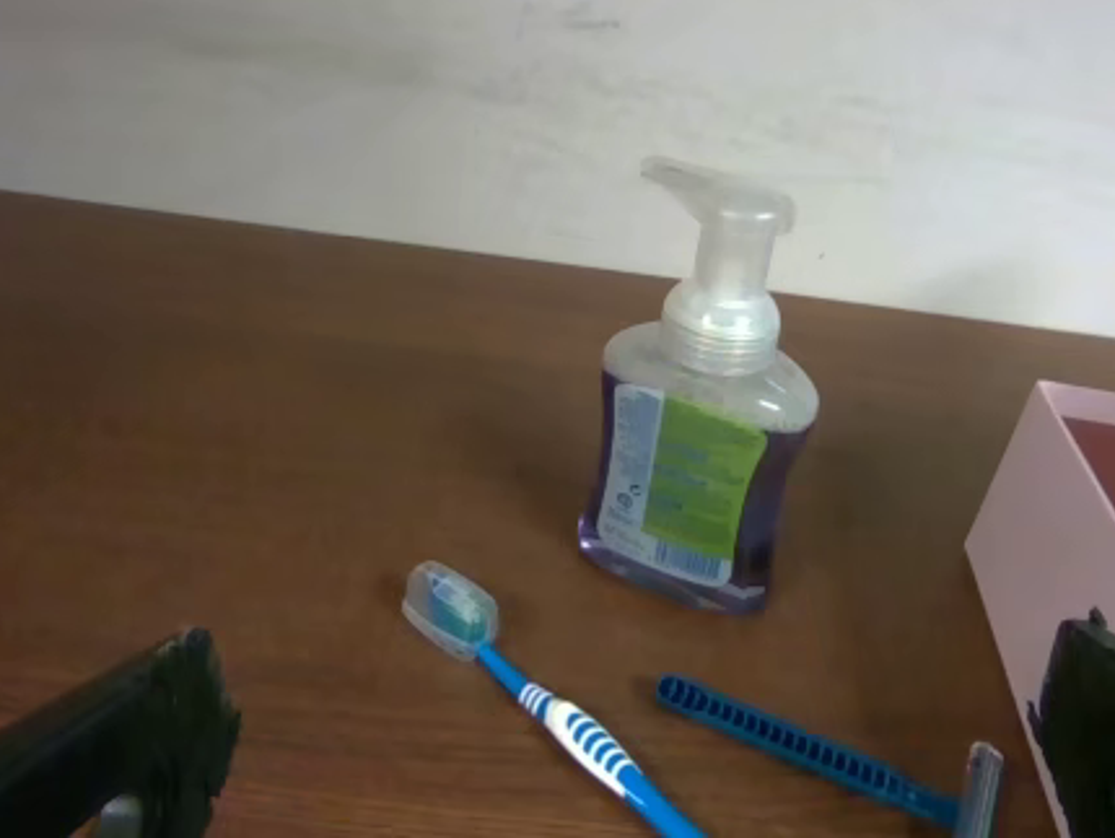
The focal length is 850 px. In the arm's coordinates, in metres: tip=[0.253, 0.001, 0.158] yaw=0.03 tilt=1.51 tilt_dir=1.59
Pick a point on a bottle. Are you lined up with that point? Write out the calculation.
Bottle: pixel (711, 400)
Where the gripper would land if lowered straight down: below the image
Offset right in the image: about 0.035 m
Offset up in the image: about 0.183 m
Image right, in the arm's axes = (cos(yaw), sin(yaw)) = (cos(0.03), sin(0.03)) = (1.000, 0.030)
Image up, in the arm's axes = (-sin(yaw), cos(yaw)) = (-0.030, 1.000)
Move = offset right * image right + offset up * image up = 0.035 * (1.000, 0.030) + 0.183 * (-0.030, 1.000) = (0.030, 0.184) m
Goal = tip + move = (0.253, 0.001) + (0.030, 0.184) = (0.283, 0.185) m
Distance to move = sqrt(0.030^2 + 0.184^2) = 0.186 m
Lined up (within 0.02 m)? 0.186 >= 0.02, so no
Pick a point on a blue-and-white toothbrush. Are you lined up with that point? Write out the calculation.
Blue-and-white toothbrush: pixel (447, 603)
Where the gripper would land if lowered straight down: below the image
Offset right in the image: about -0.049 m
Offset up in the image: about 0.156 m
Image right, in the arm's axes = (cos(yaw), sin(yaw)) = (cos(0.03), sin(0.03)) = (1.000, 0.030)
Image up, in the arm's axes = (-sin(yaw), cos(yaw)) = (-0.030, 1.000)
Move = offset right * image right + offset up * image up = -0.049 * (1.000, 0.030) + 0.156 * (-0.030, 1.000) = (-0.054, 0.155) m
Goal = tip + move = (0.253, 0.001) + (-0.054, 0.155) = (0.199, 0.156) m
Distance to move = sqrt((-0.054)^2 + 0.155^2) = 0.164 m
Lined up (within 0.02 m)? 0.164 >= 0.02, so no
